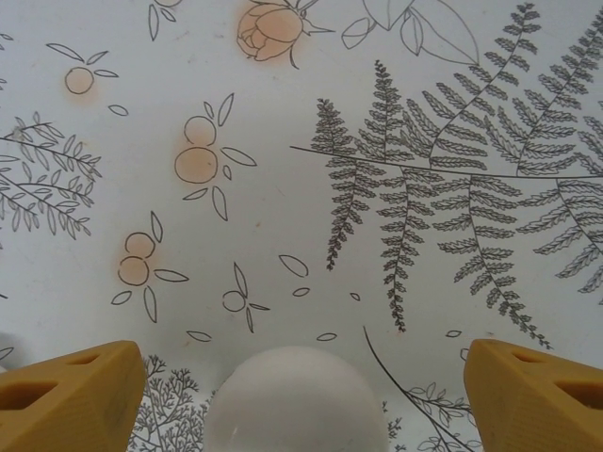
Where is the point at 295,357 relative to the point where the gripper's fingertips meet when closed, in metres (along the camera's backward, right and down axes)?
(-0.012, -0.003, 0.003)

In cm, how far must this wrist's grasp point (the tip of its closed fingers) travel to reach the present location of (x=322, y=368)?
1.3

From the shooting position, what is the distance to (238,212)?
4.32 inches

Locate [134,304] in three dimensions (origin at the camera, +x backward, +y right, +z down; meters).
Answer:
(-0.112, -0.051, 0.024)

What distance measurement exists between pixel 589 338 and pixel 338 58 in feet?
0.362

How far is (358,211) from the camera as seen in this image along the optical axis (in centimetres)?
10.9

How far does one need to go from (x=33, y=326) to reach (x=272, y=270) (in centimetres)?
7.6

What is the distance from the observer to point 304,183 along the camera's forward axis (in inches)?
4.28

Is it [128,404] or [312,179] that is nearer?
[128,404]

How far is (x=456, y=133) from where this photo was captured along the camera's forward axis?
4.22 inches

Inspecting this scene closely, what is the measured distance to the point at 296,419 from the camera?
97 mm

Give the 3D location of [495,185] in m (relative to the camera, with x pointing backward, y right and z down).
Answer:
(-0.107, 0.056, -0.012)

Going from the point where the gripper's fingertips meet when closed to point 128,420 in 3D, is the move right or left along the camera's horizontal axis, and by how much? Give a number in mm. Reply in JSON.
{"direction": "left", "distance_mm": 42}

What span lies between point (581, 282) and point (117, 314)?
13.9 cm

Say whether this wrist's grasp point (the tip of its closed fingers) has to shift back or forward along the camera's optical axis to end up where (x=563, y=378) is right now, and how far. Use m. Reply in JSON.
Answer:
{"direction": "back", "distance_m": 0.022}

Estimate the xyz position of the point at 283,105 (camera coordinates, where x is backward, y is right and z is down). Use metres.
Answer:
(-0.108, -0.006, -0.035)

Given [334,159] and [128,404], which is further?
[334,159]

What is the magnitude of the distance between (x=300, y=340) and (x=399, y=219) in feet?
0.152

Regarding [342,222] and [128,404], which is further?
[342,222]

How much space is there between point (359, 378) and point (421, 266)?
0.122 ft

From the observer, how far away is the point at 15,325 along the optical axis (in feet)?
0.370

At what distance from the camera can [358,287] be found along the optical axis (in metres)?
0.110

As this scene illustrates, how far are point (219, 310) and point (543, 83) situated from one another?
0.379 ft

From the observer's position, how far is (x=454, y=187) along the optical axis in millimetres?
108

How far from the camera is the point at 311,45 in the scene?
107 millimetres
